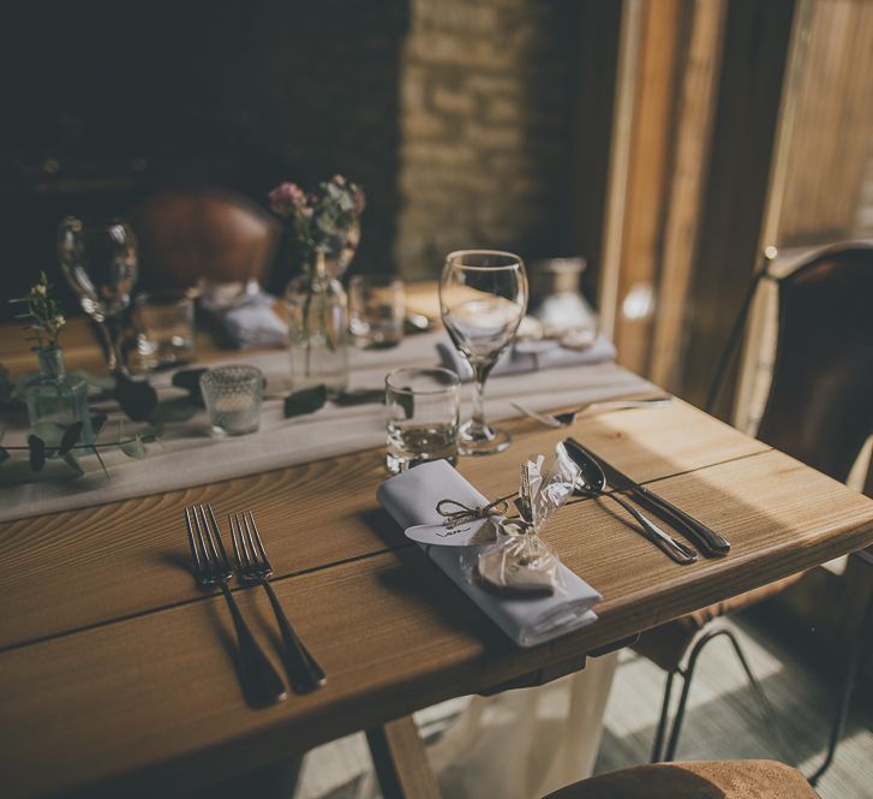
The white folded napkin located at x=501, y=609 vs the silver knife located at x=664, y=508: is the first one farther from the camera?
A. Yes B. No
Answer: B
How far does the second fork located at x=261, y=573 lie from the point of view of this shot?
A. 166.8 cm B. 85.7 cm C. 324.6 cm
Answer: B
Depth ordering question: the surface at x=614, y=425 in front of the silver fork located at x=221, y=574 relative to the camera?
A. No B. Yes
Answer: A
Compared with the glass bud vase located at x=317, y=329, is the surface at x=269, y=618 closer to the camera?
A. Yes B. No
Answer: A
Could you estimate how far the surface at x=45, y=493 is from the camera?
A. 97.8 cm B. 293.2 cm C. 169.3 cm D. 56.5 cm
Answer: A
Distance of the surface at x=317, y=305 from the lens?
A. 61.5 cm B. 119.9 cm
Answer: B
